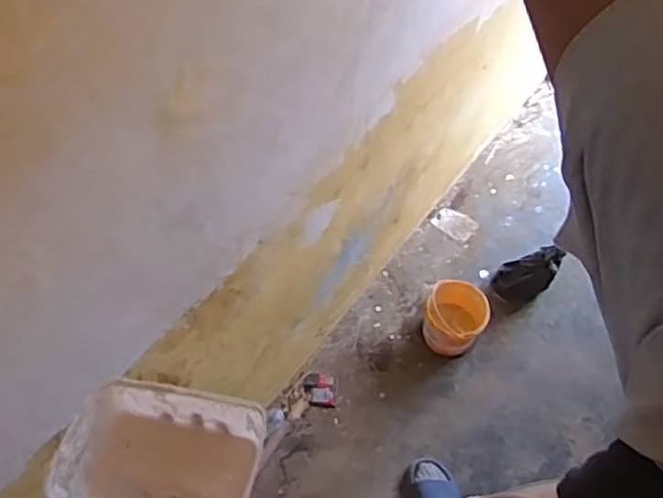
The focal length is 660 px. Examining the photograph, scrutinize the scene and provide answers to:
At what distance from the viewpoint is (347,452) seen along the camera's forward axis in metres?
1.647

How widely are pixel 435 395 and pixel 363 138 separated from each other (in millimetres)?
796

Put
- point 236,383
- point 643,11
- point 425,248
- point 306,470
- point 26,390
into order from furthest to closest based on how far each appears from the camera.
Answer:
point 425,248 → point 306,470 → point 236,383 → point 26,390 → point 643,11

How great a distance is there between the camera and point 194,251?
37.16 inches

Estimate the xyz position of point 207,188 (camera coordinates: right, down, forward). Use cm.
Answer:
(-16.8, -8.2, 88.9)

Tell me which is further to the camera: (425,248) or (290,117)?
(425,248)

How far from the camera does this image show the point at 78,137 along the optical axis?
642 millimetres

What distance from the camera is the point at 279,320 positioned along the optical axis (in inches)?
56.55

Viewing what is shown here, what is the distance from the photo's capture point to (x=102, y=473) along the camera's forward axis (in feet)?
1.922

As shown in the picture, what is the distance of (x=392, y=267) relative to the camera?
6.269 ft

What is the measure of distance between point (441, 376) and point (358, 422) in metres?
0.256

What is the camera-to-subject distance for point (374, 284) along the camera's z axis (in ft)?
6.190

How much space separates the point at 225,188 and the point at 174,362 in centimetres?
34.5

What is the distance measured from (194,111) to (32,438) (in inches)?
18.51

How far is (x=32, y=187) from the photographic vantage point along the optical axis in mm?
629

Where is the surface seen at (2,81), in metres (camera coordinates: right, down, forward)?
(-0.269, -0.138, 0.539)

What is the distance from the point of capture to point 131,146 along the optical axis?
0.708 meters

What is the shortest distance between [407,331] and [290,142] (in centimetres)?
92.0

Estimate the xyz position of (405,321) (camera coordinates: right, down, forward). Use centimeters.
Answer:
(20.3, 20.0, 180.9)

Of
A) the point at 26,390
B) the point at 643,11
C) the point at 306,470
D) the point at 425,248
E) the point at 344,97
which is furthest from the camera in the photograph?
the point at 425,248

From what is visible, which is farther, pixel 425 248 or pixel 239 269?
pixel 425 248

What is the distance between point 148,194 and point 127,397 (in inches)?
10.66

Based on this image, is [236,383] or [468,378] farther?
[468,378]
